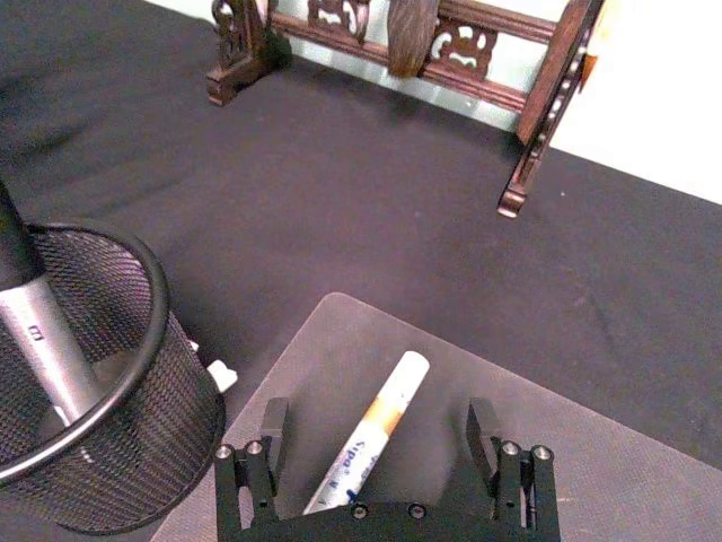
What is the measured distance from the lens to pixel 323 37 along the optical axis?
33.3cm

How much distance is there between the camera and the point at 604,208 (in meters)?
0.315

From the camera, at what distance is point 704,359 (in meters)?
0.243

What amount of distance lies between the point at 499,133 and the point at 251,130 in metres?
0.202

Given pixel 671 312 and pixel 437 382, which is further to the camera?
pixel 671 312

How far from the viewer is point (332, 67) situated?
1.370ft

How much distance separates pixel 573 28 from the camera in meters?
0.248

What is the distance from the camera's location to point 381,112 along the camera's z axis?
0.376m

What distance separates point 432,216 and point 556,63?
0.383 feet

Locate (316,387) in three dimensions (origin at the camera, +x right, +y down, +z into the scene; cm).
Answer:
(-2.1, 5.8, 22.1)

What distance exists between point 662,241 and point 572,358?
12.6 cm

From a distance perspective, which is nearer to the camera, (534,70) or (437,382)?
(437,382)

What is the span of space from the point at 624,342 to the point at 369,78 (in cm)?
30.2

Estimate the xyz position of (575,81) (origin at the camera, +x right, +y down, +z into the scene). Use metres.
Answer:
(0.128, -0.111, 0.259)

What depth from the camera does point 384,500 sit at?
0.191 m

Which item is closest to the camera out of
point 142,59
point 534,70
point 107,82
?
point 534,70

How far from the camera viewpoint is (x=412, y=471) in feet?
0.653

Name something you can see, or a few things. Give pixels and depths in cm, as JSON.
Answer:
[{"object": "dark marker", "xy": [45, 328], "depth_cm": 14.5}, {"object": "pen holder", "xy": [153, 306], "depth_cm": 13.2}]
